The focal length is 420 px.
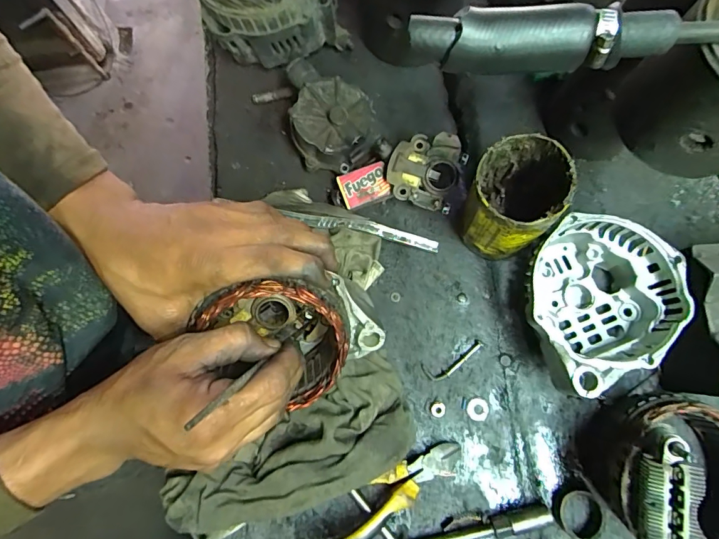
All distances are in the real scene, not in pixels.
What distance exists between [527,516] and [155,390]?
1.048 feet

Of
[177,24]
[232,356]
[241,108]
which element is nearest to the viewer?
[232,356]

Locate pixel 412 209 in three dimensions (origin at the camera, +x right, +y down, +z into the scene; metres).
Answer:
(0.056, -0.064, 0.448)

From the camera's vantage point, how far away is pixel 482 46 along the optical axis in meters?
0.208

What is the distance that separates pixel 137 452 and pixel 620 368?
0.347 meters

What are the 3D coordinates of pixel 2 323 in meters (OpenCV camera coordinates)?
(-0.206, 0.031, 0.245)

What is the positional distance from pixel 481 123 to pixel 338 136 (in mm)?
164

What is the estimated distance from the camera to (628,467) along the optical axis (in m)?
0.306

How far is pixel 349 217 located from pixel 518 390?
0.768ft

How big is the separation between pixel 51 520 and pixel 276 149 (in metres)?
1.319

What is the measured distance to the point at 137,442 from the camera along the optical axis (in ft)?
0.821

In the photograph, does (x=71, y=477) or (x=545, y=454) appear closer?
(x=71, y=477)

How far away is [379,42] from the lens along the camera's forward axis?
48.6 centimetres

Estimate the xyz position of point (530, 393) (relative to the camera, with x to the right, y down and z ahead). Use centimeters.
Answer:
(16.0, 11.7, 39.9)

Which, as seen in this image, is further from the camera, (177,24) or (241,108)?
(177,24)

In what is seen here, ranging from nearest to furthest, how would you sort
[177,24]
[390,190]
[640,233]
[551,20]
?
[551,20] < [640,233] < [390,190] < [177,24]

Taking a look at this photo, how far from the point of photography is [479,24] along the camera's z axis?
207 millimetres

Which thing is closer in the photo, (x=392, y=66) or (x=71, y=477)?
(x=71, y=477)

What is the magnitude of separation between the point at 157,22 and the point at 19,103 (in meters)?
1.602

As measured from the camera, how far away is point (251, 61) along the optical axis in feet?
1.590

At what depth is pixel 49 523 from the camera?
117.1cm

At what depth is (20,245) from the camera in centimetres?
24.7

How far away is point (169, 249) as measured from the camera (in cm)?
28.1
